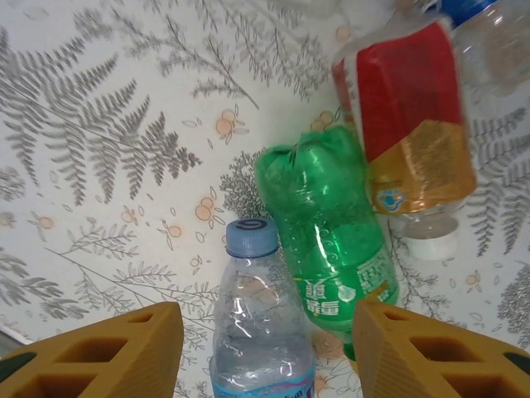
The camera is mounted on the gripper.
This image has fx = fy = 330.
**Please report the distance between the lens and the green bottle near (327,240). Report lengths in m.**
approx. 0.172 meters

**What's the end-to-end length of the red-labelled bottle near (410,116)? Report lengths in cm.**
approx. 14.7 centimeters

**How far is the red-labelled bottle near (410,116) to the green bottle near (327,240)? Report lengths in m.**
approx. 0.074 meters

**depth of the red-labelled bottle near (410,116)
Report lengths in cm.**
approx. 15.7 centimeters

